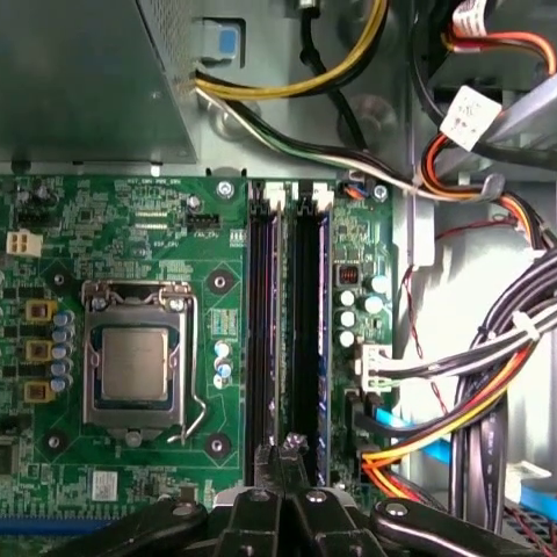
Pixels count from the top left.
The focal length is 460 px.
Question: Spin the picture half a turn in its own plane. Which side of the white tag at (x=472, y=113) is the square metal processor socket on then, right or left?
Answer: Right

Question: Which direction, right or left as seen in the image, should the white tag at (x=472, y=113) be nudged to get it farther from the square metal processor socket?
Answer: Right

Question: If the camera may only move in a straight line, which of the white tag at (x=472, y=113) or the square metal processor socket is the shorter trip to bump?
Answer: The white tag

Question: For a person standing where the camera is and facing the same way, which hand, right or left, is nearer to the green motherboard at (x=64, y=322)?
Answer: Left

